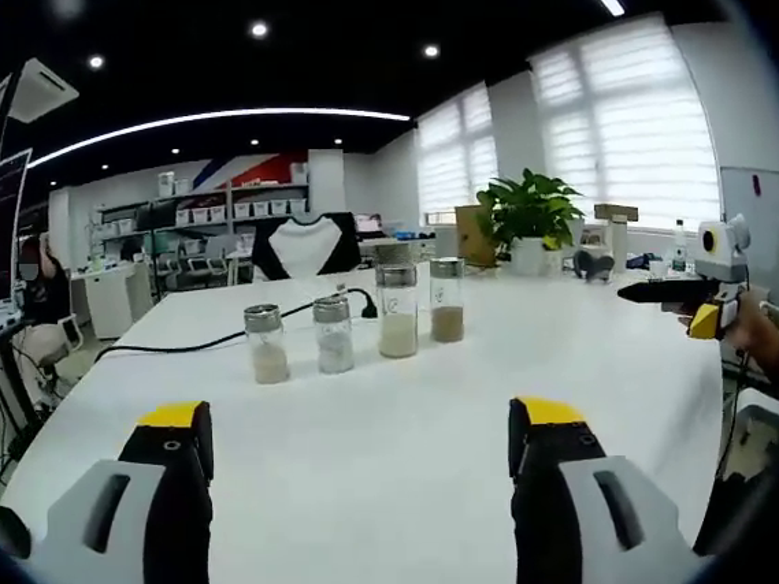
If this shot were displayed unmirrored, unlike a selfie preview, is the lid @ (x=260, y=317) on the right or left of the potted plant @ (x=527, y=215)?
left
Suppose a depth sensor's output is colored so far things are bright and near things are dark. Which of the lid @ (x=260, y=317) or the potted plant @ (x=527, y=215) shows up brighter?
the potted plant
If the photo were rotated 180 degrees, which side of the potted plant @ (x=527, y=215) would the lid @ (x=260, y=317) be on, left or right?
right
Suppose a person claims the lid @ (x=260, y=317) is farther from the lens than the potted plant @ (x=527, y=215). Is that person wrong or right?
wrong
